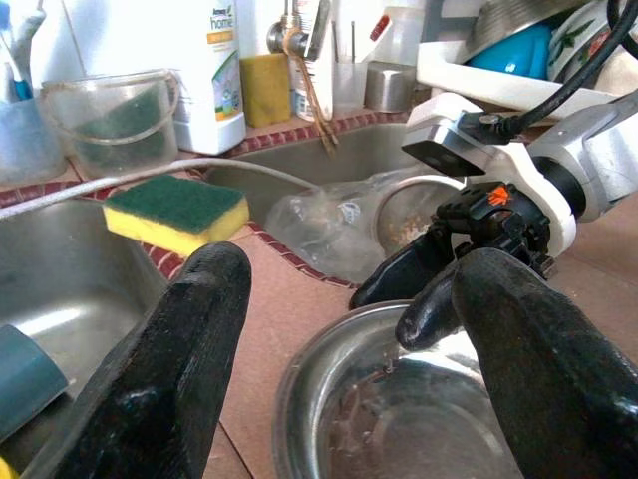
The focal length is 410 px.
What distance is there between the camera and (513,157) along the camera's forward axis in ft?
0.694

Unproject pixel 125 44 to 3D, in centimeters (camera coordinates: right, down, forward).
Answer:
(-21.9, -21.4, 44.6)

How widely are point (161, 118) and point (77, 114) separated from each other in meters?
0.073

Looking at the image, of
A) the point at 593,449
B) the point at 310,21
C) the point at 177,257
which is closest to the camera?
the point at 593,449

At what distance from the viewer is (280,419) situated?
162 mm

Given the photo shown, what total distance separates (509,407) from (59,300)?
0.473m

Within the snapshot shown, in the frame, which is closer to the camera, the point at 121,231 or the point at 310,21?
the point at 121,231

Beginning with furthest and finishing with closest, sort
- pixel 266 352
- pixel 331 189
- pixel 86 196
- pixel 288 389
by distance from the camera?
1. pixel 331 189
2. pixel 86 196
3. pixel 266 352
4. pixel 288 389

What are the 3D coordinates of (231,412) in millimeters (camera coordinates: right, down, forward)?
(-43, 85, 192)

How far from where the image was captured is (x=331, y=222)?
1.718ft

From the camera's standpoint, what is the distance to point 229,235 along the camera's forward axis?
1.055ft

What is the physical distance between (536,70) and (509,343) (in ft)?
2.122

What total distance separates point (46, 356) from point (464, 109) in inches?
14.65

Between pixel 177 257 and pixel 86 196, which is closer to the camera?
pixel 177 257

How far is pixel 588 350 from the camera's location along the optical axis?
62mm

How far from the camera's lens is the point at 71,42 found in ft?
1.368

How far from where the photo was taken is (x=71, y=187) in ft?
1.298

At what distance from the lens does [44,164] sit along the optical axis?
15.55 inches

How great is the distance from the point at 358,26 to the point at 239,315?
64.1cm

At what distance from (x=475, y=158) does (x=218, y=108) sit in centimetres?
31.3

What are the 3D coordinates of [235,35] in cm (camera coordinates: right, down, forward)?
(-9.5, -22.2, 44.3)

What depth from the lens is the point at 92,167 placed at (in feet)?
1.264

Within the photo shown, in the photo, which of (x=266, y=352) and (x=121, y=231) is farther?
(x=121, y=231)
